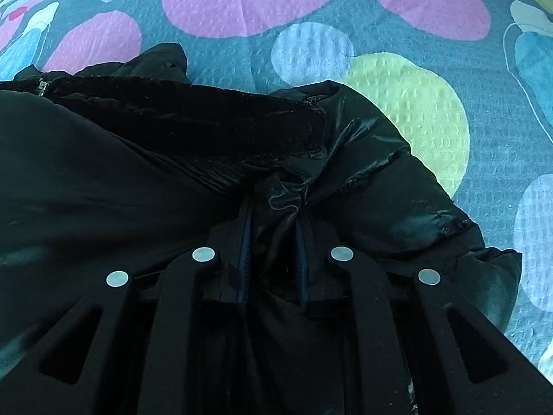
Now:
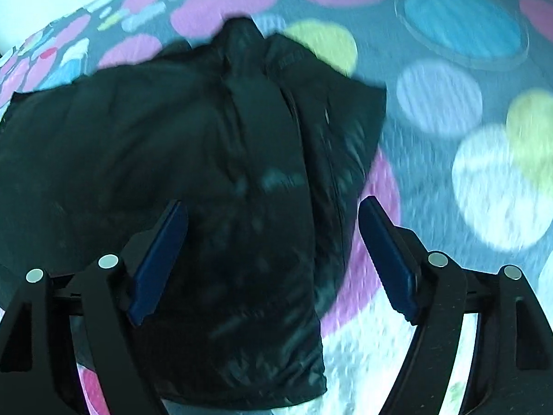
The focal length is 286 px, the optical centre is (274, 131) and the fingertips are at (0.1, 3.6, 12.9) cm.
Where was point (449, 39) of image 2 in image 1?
out of view
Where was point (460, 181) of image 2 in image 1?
[545, 372]
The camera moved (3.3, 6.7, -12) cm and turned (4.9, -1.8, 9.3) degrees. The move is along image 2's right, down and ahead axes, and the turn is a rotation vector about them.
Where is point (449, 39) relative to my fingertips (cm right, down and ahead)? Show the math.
Match in image 1: out of view, so can't triangulate
Estimated depth ≈ 22.8 cm
Right of the camera ≈ 16.9 cm
Down from the camera ≈ -8.9 cm
Offset = (right, down, depth) - fingertips = (16.9, -8.9, 22.8) - (0.1, 3.6, 12.9) = (16.8, -12.5, 9.9) cm
Between the fingers? no
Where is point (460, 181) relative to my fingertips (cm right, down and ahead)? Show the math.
Match in image 1: (545, 372)
Lens distortion: too large to triangulate
Estimated depth ≈ 15.2 cm
Right of the camera ≈ 11.8 cm
Down from the camera ≈ 3.2 cm
Offset = (right, down, depth) - fingertips = (11.8, 3.2, 15.2) - (0.1, 3.6, 12.9) = (11.7, -0.4, 2.3) cm
Between the fingers? no
